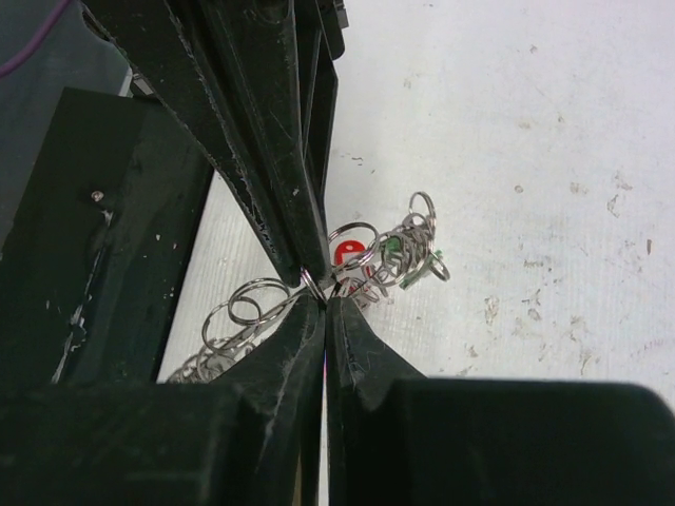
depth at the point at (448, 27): 0.405 m
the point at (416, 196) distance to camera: 0.360 m
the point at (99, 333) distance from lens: 0.321 m
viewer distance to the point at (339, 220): 0.352 m
